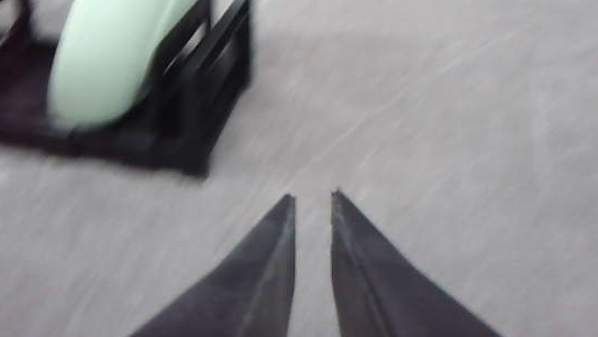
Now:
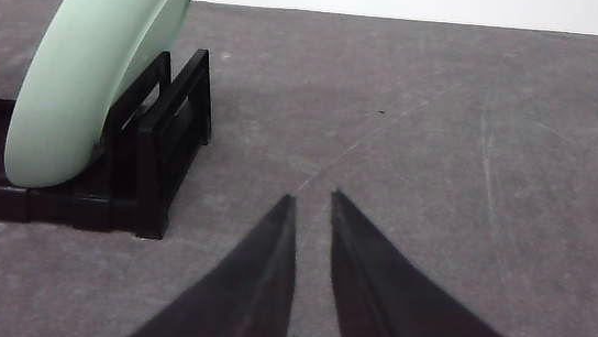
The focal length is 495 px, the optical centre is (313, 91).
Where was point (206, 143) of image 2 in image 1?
[249, 87]
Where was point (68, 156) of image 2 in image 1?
[113, 97]
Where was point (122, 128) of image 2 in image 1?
[165, 71]
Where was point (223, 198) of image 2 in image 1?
[265, 144]
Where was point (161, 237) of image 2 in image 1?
[205, 177]
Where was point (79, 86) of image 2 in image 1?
[123, 25]
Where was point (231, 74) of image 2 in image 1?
[274, 17]
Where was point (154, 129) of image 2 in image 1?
[198, 72]
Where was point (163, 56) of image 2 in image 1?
[204, 0]
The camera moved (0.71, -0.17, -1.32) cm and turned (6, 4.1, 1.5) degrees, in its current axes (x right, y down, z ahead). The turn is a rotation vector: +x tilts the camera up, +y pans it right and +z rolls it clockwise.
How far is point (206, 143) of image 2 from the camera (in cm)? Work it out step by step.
Same point in image 1: (249, 87)
Lens distortion: small
With the camera's turn undone = (249, 87) rotated by (-6, -4.1, -1.5) degrees = (213, 141)
Parallax in x = 213 - 206 = 7 px, too small to triangulate
Depth by eye ≈ 39.7 cm
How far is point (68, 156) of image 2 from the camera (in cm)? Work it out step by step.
Same point in image 1: (113, 97)
Lens distortion: small
With the camera's turn undone = (113, 97) rotated by (-6, -4.1, -1.5) degrees = (70, 156)
Parallax in x = 70 - 68 = 2 px, too small to triangulate
Depth by eye ≈ 26.0 cm
